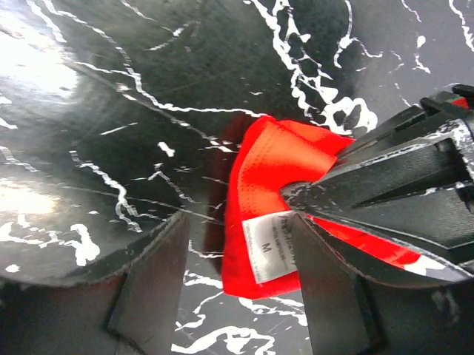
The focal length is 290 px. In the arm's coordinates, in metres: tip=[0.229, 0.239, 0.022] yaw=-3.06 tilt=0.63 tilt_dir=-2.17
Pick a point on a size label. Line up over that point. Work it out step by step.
Size label: pixel (268, 244)
Spot straight below the gripper: (236, 218)
Error right in the image ≈ 0.009 m
Error up in the image ≈ -0.009 m
Image right, in the arm's axes = (cos(yaw), sin(yaw)) = (cos(-3.06), sin(-3.06)) = (-0.997, -0.082)
Image up, in the arm's axes = (-sin(yaw), cos(yaw)) = (0.082, -0.997)
Move = error right × image right + error up × image up = 0.009 × (-0.997, -0.082) + (-0.009) × (0.082, -0.997) = (-0.010, 0.008) m
Goal = tip + move = (0.229, 0.239) + (-0.010, 0.008) = (0.219, 0.247) m
Distance to move = √((-0.010)² + 0.008²) = 0.013 m
Lined up already (within 0.02 m)? 0.013 < 0.02, so yes
